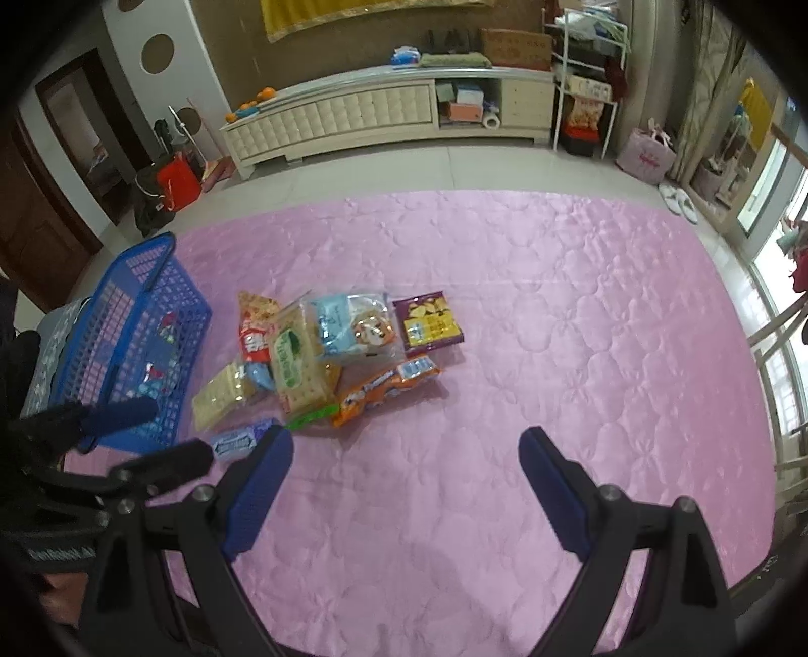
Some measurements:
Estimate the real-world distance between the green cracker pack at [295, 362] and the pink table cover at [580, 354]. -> approximately 27.7cm
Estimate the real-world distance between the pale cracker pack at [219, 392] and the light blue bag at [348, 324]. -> approximately 14.8cm
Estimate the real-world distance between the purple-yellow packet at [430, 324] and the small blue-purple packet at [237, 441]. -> approximately 21.6cm
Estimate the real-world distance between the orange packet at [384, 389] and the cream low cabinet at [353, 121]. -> approximately 145.8cm
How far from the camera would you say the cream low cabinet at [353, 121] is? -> approximately 118.8cm
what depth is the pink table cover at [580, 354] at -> approximately 27.1cm
